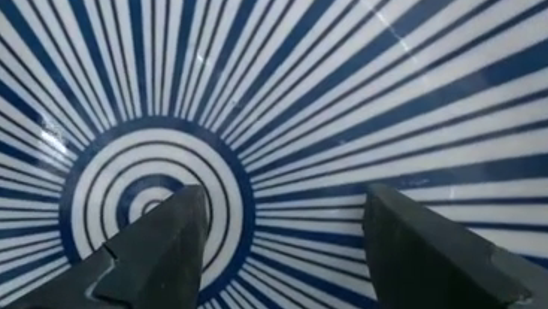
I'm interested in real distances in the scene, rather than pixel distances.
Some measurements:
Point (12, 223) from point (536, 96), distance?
around 0.124 m
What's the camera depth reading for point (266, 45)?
around 0.118 m
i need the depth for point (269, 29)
around 0.118 m
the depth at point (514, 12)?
around 0.108 m
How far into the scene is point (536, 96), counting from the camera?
around 0.107 m
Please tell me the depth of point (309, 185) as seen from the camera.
around 0.115 m
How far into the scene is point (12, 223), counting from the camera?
around 0.115 m
